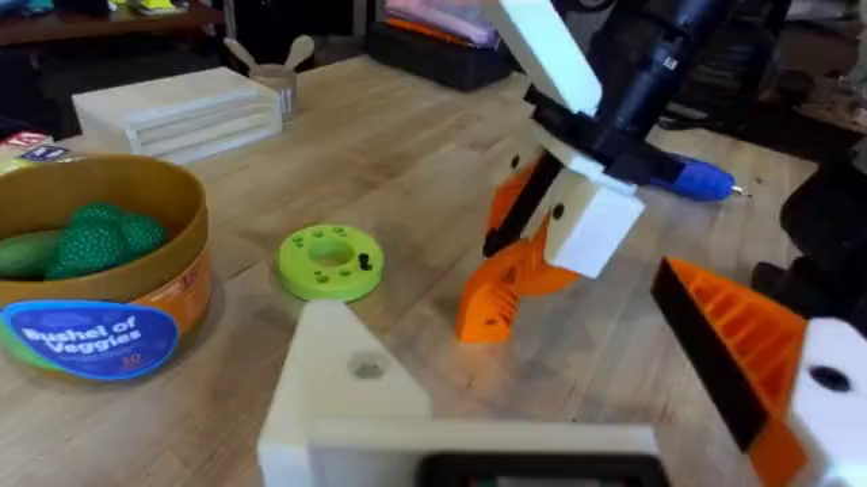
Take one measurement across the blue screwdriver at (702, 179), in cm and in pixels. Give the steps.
True size ~ 4.6 cm
Edge pixels: (696, 199), (708, 163)
Size in the image = sqrt((708 - 696)**2 + (199 - 163)**2) = 38 px
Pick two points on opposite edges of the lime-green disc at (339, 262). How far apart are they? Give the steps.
True size ~ 8.5 cm
Edge pixels: (278, 260), (382, 264)
Size in the image = sqrt((382 - 278)**2 + (264 - 260)**2) = 104 px
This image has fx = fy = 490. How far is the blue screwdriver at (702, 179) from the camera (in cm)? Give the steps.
Distance from the camera = focal length * true size / size in the image = 490 * 4.6 / 38 = 59.3 cm
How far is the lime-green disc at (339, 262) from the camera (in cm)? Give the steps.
Distance from the camera = focal length * true size / size in the image = 490 * 8.5 / 104 = 40.0 cm
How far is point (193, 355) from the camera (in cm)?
34.4
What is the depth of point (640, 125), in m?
0.277
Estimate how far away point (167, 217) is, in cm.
36.8
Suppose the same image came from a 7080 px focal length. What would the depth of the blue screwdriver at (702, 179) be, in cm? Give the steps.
Distance from the camera = focal length * true size / size in the image = 7080 * 4.6 / 38 = 857.1 cm
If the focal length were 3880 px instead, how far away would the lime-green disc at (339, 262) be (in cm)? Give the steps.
Distance from the camera = focal length * true size / size in the image = 3880 * 8.5 / 104 = 317.1 cm
